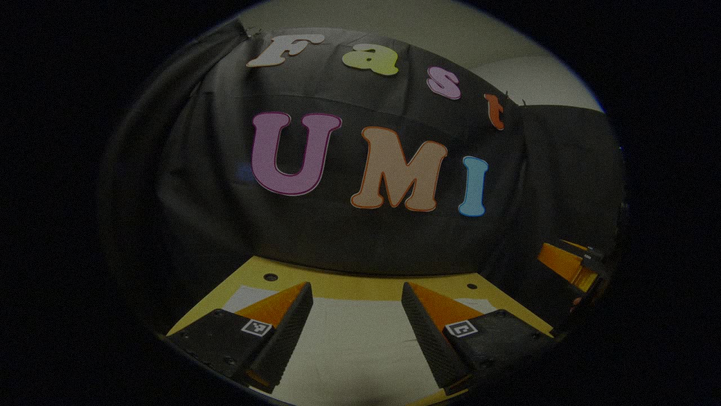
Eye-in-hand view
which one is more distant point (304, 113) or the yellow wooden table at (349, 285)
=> yellow wooden table at (349, 285)
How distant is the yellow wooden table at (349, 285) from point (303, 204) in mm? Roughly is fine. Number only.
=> 352
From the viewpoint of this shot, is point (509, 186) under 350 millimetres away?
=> no
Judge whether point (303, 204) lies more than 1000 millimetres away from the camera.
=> no
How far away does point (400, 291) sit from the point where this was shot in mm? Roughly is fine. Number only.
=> 576
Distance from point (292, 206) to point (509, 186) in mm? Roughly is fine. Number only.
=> 901
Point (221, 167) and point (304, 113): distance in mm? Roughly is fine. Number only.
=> 364
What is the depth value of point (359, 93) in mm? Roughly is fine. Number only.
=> 482
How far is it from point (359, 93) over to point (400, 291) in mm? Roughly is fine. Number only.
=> 785
